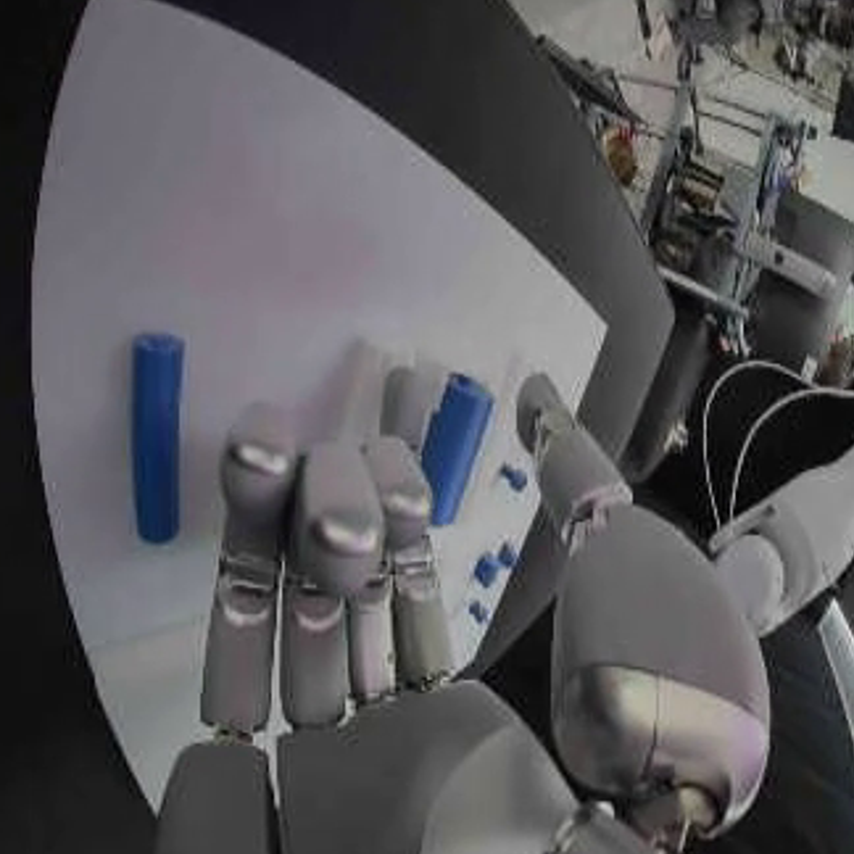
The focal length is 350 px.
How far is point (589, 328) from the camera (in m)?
0.285
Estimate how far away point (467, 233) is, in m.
0.147
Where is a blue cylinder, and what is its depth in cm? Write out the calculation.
Location: (457, 430)
Opposite edges: (426, 442), (476, 459)
Size in pixels = sqrt((476 - 426)^2 + (459 - 442)^2) = 53 px
Real size ≈ 2.5 cm
Distance from the camera = focal length * real size / size in pixels = 350 * 2.5 / 53 = 16.5 cm
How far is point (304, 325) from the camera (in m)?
0.113
